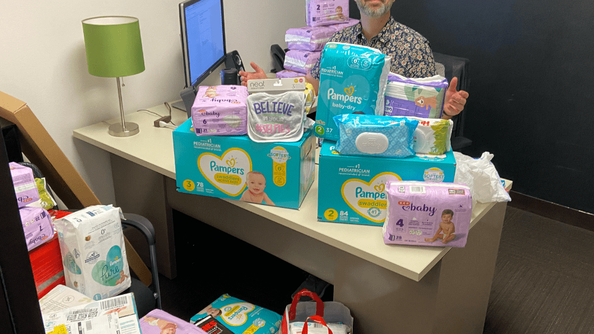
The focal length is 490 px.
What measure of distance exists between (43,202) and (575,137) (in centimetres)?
298

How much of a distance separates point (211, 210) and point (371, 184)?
0.97 metres

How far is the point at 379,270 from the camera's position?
1.67 meters

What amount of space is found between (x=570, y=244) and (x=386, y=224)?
204 centimetres

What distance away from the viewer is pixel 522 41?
10.2 feet

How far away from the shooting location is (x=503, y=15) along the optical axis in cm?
314

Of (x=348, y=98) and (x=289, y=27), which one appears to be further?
(x=289, y=27)

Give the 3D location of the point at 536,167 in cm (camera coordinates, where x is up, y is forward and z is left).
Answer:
(0, 326, -161)

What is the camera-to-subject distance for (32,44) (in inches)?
84.3

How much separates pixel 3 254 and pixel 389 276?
56.3 inches

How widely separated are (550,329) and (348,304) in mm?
1169

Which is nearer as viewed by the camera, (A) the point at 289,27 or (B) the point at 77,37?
(B) the point at 77,37

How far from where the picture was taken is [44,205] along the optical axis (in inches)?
71.0

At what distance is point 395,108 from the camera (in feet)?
5.41

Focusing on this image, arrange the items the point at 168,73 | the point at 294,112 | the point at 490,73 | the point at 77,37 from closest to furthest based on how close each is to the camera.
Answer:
the point at 294,112
the point at 77,37
the point at 168,73
the point at 490,73

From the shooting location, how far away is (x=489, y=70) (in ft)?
10.8

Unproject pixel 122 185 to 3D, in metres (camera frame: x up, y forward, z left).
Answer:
(-0.10, 2.62, 0.94)

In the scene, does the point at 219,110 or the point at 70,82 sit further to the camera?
the point at 70,82

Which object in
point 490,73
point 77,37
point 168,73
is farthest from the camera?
point 490,73

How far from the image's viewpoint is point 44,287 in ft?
5.28

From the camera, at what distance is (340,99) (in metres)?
1.63

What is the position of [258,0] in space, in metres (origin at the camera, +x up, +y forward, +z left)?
(1.08, 3.15, 0.25)

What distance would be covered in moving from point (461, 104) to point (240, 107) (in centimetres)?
79
